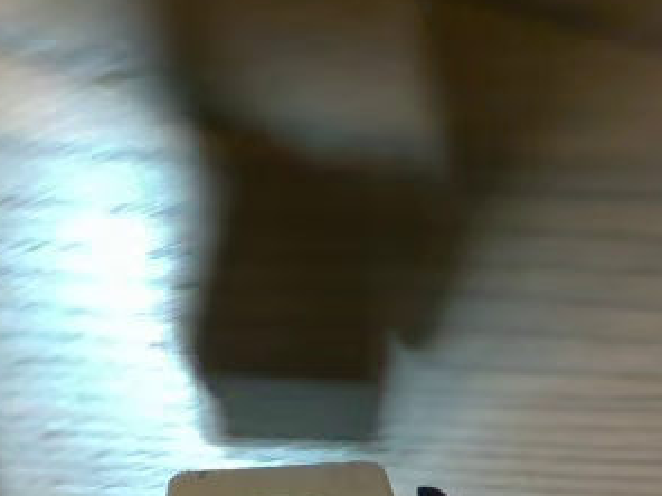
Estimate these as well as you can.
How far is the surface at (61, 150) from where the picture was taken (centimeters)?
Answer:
About 8.9cm
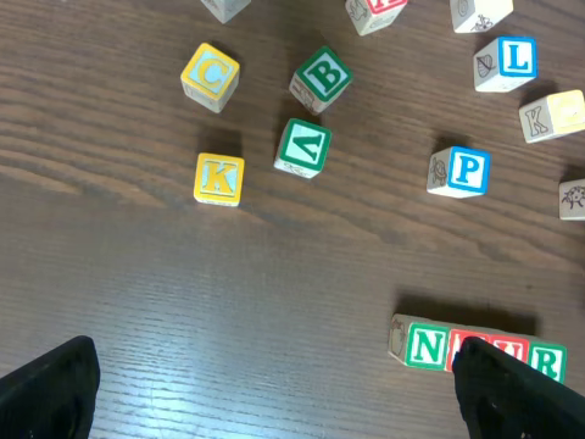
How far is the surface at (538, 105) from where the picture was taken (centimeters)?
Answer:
About 30.7cm
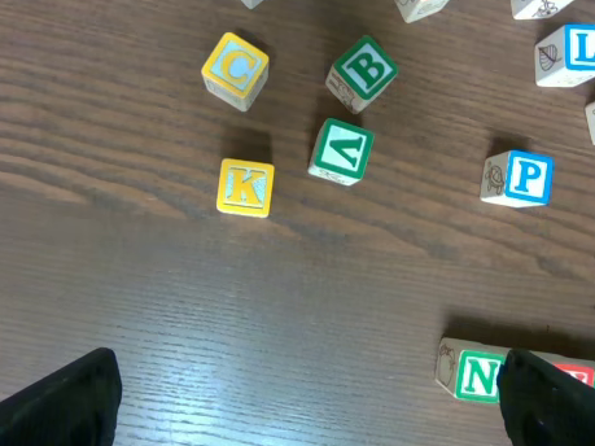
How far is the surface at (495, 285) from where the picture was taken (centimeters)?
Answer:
About 28.6cm
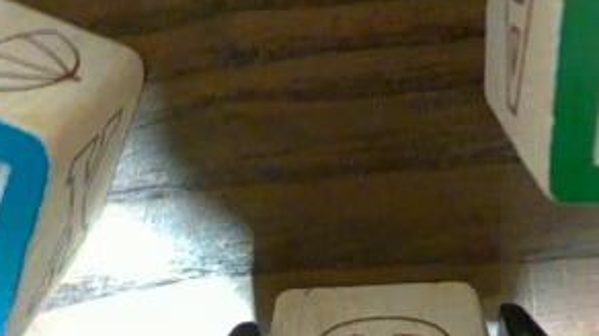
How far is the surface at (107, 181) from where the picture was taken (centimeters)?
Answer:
About 9.1cm
